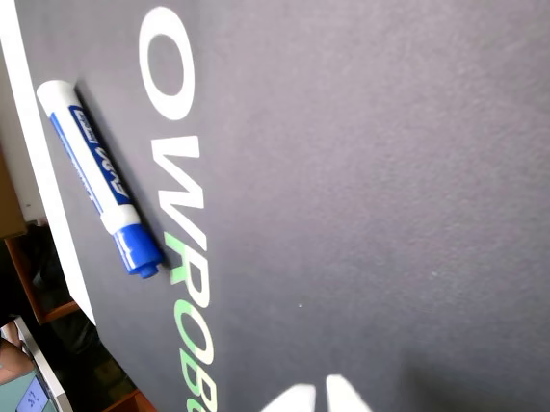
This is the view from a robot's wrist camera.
The estimate for the length of the marker at x=140, y=254 is 4.7 inches.
